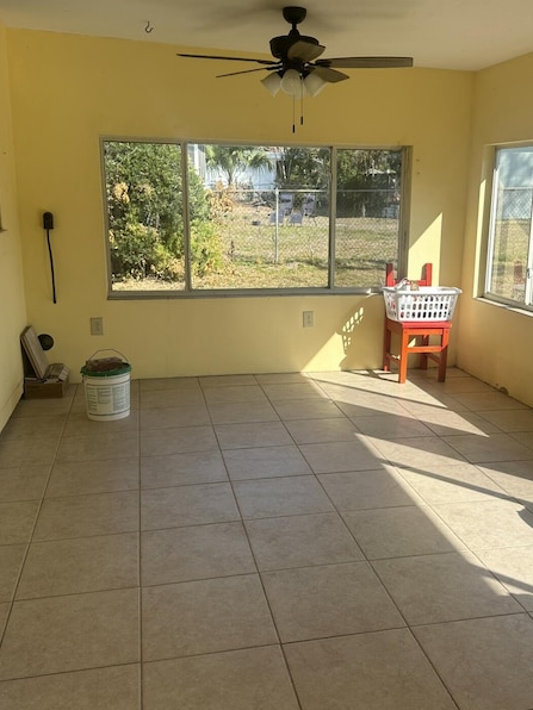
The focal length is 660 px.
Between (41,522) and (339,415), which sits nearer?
(41,522)

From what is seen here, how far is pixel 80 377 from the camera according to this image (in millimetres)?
5145

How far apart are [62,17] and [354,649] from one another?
388cm

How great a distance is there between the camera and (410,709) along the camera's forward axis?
1959 millimetres

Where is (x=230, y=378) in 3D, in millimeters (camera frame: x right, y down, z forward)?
(-282, 184, 5336)

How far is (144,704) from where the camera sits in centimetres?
199

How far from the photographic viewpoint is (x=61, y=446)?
3.96 m

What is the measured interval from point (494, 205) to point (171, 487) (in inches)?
137

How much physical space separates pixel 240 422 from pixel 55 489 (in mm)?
1325

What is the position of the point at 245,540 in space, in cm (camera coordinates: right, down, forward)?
(-9, 80, 291)

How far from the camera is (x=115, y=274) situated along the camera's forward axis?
5077 mm

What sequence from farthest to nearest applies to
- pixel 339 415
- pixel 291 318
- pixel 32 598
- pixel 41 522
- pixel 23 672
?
pixel 291 318 → pixel 339 415 → pixel 41 522 → pixel 32 598 → pixel 23 672

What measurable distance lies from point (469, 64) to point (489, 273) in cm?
163

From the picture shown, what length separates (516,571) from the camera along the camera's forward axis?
265 centimetres

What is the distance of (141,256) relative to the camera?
16.6 ft

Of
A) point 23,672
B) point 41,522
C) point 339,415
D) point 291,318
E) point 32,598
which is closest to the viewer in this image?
point 23,672

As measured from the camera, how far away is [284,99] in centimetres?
500

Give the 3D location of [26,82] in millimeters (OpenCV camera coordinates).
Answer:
(-1642, -1873, 4598)

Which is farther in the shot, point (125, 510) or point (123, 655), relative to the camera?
point (125, 510)

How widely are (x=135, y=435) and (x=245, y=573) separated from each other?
1.69 meters

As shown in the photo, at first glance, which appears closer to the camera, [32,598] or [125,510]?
[32,598]

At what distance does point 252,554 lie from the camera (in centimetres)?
280

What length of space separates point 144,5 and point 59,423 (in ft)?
8.39
